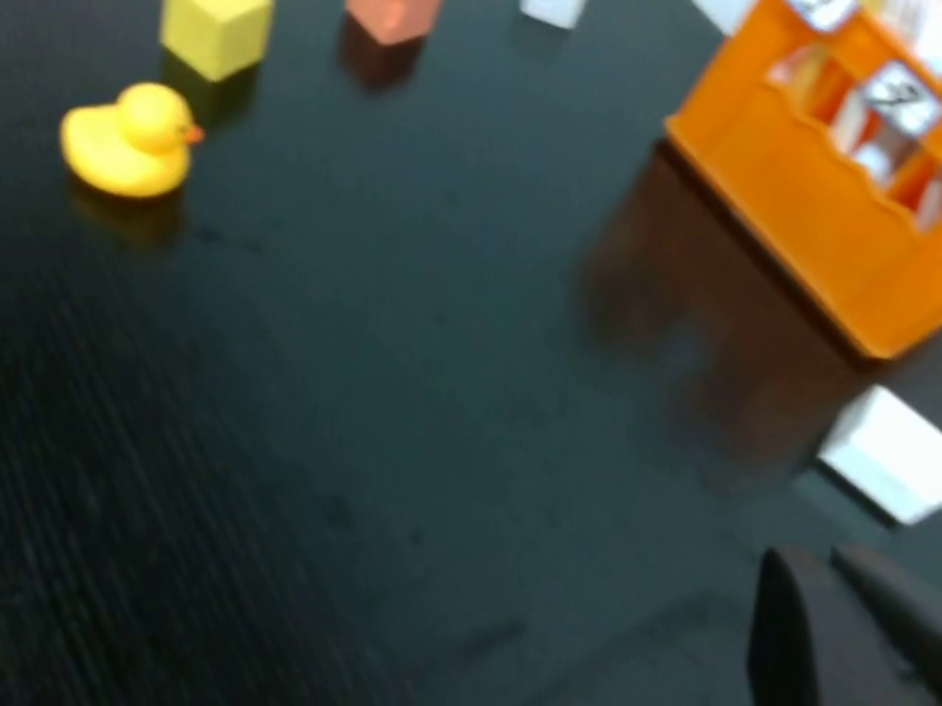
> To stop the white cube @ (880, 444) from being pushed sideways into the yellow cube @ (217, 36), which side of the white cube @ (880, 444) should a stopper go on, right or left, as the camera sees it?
left
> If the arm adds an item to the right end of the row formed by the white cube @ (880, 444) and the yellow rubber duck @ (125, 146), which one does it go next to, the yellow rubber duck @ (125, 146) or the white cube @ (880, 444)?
the white cube
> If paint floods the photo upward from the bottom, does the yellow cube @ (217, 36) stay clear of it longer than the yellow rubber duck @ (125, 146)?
yes
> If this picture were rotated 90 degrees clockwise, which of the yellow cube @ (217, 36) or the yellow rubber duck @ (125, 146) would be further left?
the yellow rubber duck
